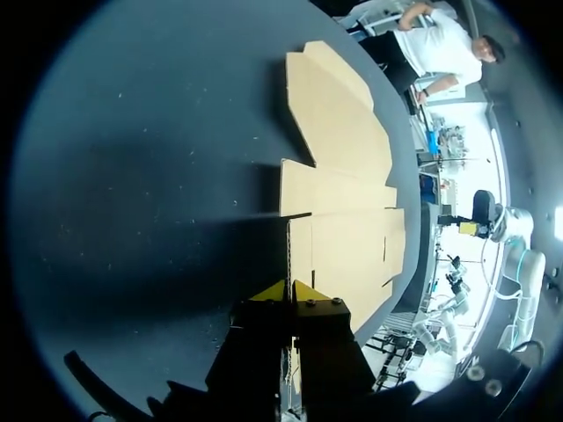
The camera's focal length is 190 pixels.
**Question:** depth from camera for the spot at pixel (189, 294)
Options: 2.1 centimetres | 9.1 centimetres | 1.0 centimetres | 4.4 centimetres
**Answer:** 9.1 centimetres

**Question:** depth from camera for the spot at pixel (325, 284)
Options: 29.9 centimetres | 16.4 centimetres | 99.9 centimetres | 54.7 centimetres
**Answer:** 16.4 centimetres

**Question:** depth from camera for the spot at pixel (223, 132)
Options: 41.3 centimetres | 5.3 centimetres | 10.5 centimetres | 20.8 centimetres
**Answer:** 10.5 centimetres

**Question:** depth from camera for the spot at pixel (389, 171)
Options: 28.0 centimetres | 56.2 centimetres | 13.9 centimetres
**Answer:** 28.0 centimetres

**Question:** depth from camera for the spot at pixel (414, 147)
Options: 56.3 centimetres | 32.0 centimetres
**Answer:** 56.3 centimetres

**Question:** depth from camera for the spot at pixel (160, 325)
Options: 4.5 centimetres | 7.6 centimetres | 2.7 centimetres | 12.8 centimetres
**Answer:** 7.6 centimetres

